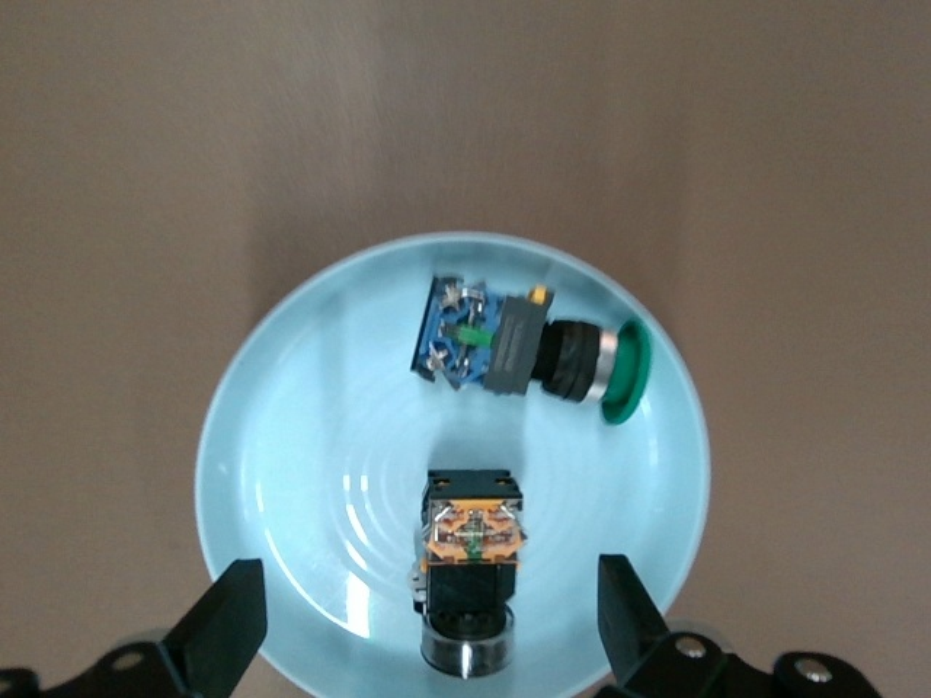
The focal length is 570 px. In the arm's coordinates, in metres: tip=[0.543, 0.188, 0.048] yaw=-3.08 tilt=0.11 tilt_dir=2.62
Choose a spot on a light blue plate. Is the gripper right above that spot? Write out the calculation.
Light blue plate: at (325, 435)
Spot straight below the gripper: (432, 524)
Offset right in the picture ≈ -0.038 m
Offset up in the picture ≈ 0.026 m
Picture right, in the arm's axes = (cos(yaw), sin(yaw)) = (cos(-3.08), sin(-3.08)) = (-0.998, -0.062)
Picture up, in the arm's axes = (-sin(yaw), cos(yaw)) = (0.062, -0.998)
Move = offset right × picture right + offset up × picture up = -0.038 × (-0.998, -0.062) + 0.026 × (0.062, -0.998) = (0.040, -0.024) m
Goal = tip + move = (0.543, 0.188) + (0.040, -0.024) = (0.583, 0.164) m
Distance to move = √(0.040² + (-0.024)²) = 0.047 m
Lined up (within 0.02 m)? 0.047 ≥ 0.02, so no
